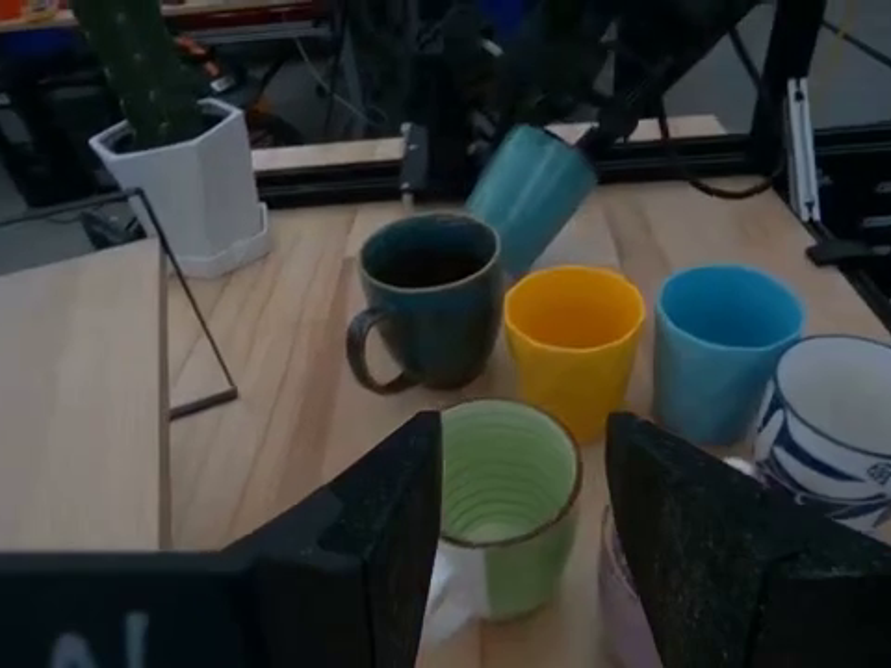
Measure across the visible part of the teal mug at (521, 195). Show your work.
Real span ≈ 8.4 cm
Edge pixels: (485, 167), (563, 227)
Span in the image = √((563 − 485)² + (227 − 167)²) = 98 px
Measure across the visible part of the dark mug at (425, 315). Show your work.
Real span ≈ 12.5 cm
Edge pixels: (425, 216), (425, 385)
Span in the image = 385 − 216 = 169 px
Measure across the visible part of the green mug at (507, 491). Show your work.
Real span ≈ 11.1 cm
Edge pixels: (496, 620), (515, 402)
Span in the image = √((515 − 496)² + (620 − 402)²) = 219 px
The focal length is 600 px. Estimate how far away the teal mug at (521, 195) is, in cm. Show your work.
Depth = focal length × real span ÷ span in the image = 600 × 8.4 ÷ 98 = 51.4 cm
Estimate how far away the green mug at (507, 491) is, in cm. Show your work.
Depth = focal length × real span ÷ span in the image = 600 × 11.1 ÷ 219 = 30.4 cm
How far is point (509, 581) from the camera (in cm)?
27.4
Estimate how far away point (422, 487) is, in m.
0.083
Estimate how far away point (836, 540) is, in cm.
6.2
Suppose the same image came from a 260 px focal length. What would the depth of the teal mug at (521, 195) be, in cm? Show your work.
Depth = focal length × real span ÷ span in the image = 260 × 8.4 ÷ 98 = 22.3 cm
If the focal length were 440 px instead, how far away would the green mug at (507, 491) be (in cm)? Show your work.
Depth = focal length × real span ÷ span in the image = 440 × 11.1 ÷ 219 = 22.3 cm
